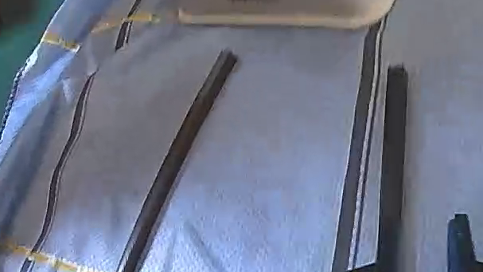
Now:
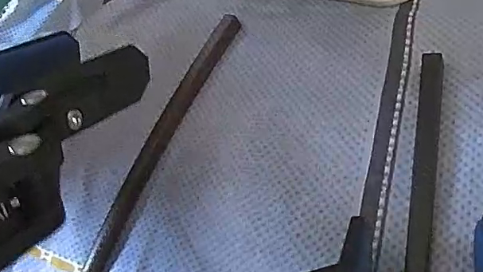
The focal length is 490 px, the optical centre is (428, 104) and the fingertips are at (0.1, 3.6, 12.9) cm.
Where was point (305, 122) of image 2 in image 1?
[294, 138]
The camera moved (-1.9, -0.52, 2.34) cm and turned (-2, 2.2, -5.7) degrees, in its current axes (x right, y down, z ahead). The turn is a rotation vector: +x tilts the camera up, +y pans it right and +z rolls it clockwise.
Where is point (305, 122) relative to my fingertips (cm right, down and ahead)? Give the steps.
Match in image 1: (294, 138)
Lens distortion: too large to triangulate
Depth by eye: about 16.2 cm
Right of the camera = (x - centre x) * depth / focal length = (305 - 428) * 16.2 / 490 = -4.1 cm
Down from the camera = (y - centre y) * depth / focal length = (122 - 104) * 16.2 / 490 = 0.6 cm
Offset = (right, down, depth) - fingertips = (-4.1, 0.6, 16.2) - (0.1, 3.6, 12.9) = (-4.2, -3.0, 3.3) cm
Would closing now pinch that exact spot? no
